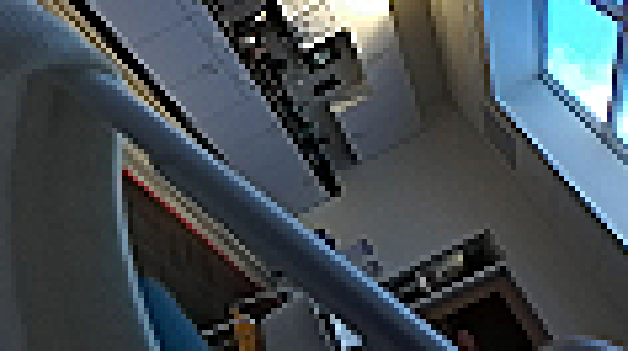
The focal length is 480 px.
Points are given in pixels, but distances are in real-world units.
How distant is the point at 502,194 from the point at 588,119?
1096mm

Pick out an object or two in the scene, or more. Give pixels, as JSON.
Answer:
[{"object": "thin white hanger", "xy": [279, 236]}]

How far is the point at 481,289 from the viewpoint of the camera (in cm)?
456.4

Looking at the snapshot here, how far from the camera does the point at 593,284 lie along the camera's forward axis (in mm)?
4219

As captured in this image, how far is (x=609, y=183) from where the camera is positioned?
3.87 meters

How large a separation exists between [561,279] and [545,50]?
2.13 meters

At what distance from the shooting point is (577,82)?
4.19m

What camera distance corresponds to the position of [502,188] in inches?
192.31

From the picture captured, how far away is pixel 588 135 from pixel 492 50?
1127 mm

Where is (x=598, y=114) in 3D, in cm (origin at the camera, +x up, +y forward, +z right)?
(53.7, 409.9, 249.3)

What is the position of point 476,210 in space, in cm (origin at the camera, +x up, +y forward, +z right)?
(-35.3, 486.0, 166.6)

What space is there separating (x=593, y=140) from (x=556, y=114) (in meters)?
0.41

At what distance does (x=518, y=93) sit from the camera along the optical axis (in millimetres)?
4579

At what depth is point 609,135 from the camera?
13.126 ft

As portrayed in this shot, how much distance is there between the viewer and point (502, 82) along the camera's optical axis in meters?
4.53
